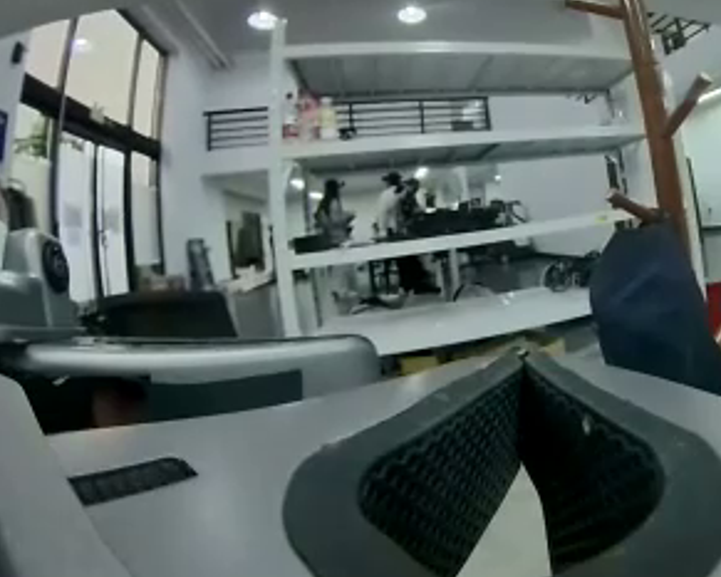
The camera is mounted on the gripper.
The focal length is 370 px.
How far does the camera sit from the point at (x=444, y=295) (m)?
~2.41m
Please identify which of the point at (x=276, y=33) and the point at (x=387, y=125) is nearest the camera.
the point at (x=276, y=33)
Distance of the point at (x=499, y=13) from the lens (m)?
~2.29m
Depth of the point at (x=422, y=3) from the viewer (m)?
~2.37m
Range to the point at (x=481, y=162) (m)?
~2.04m
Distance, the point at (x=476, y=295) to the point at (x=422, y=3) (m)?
~2.27m
